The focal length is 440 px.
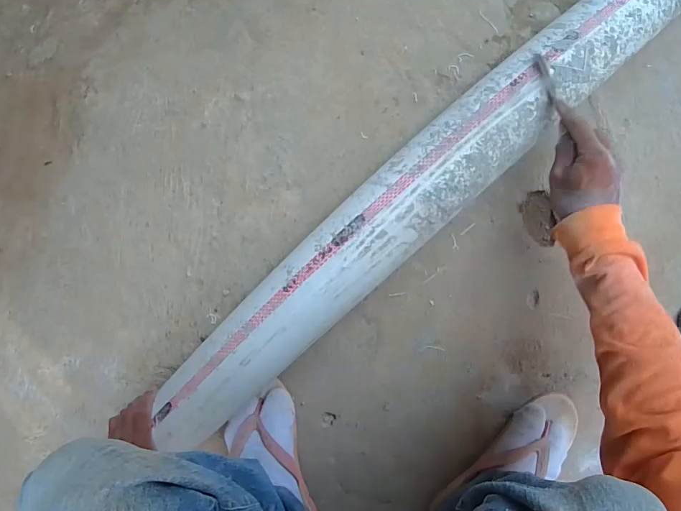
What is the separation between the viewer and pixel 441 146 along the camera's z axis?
405 mm

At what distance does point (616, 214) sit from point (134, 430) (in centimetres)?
57.8

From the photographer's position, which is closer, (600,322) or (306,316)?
(600,322)

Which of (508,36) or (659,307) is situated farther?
(508,36)

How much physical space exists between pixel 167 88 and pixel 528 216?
487 millimetres

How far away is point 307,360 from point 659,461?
40.2cm

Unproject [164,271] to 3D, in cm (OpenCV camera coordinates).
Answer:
(-23.3, 1.6, 55.2)

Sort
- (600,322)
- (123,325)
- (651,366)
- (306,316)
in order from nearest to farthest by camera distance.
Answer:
(651,366) < (600,322) < (306,316) < (123,325)

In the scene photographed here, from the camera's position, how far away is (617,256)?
31.8 cm

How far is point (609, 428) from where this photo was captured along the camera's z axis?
0.951ft

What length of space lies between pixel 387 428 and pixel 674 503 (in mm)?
375

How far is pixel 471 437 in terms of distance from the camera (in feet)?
1.649

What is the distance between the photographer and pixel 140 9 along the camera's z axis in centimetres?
53.9

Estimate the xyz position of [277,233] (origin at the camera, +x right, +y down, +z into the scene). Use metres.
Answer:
(-0.076, -0.028, 0.533)

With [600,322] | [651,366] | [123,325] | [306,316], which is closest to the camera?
[651,366]

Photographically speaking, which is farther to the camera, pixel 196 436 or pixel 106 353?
pixel 106 353

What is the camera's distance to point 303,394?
0.530m

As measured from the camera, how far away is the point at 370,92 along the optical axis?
503 mm

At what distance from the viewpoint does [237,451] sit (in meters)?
0.517

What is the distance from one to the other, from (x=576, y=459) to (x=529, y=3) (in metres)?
0.608

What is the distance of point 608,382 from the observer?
312 mm

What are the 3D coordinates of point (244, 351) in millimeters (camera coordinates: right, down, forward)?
(-99, 97, 441)

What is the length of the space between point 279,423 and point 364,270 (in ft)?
0.733
